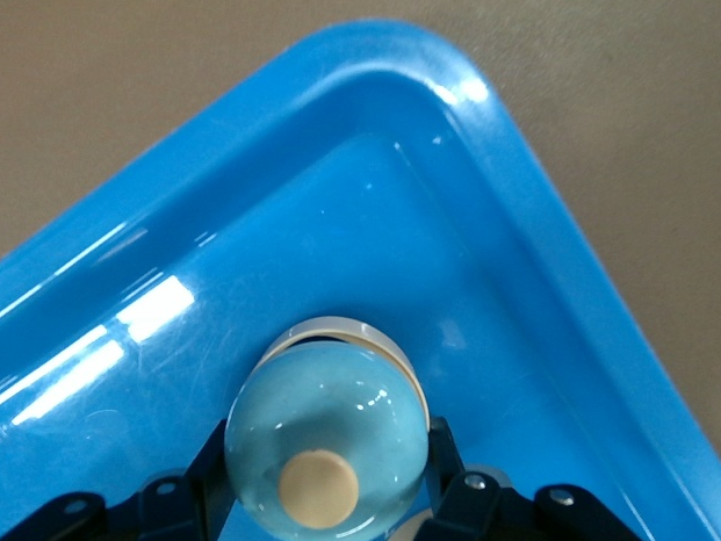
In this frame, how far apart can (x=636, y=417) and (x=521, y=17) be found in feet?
0.427

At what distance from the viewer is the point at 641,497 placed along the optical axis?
156mm

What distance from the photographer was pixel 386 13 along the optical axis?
145mm

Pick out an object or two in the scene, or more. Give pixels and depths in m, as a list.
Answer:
- bell (326, 452): 0.109 m

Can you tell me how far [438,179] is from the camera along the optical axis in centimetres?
14.2

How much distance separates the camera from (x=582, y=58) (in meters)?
0.148

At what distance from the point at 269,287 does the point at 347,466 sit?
0.068 meters

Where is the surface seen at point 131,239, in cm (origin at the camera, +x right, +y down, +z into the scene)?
(-6.4, -0.9, 12.5)

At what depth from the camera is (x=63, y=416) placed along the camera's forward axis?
6.25 inches

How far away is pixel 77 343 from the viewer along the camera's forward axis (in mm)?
155

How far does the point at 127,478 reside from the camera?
0.535 ft

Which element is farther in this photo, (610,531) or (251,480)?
(251,480)

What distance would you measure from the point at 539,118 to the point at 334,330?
0.098 m

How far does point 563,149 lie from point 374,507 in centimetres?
12.7

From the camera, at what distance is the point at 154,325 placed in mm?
155

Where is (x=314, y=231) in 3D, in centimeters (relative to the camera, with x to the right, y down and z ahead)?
(-1.6, -1.3, 15.2)

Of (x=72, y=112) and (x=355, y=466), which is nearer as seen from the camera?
(x=355, y=466)

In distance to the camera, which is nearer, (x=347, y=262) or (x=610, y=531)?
(x=610, y=531)
